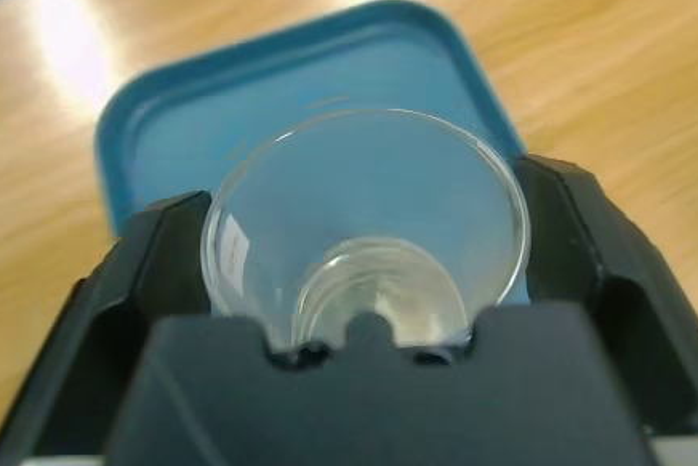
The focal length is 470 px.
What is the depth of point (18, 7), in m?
0.24
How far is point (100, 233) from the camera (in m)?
0.20
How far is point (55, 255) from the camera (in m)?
0.20
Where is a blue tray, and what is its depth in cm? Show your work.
Location: (183, 122)
Edges: (96, 144), (482, 74)
Size in pixels = √((482 - 96)² + (144 - 74)²) = 392 px
Real size ≈ 17.3 cm
Distance = focal length · real size / size in pixels = 470 · 17.3 / 392 = 20.7 cm
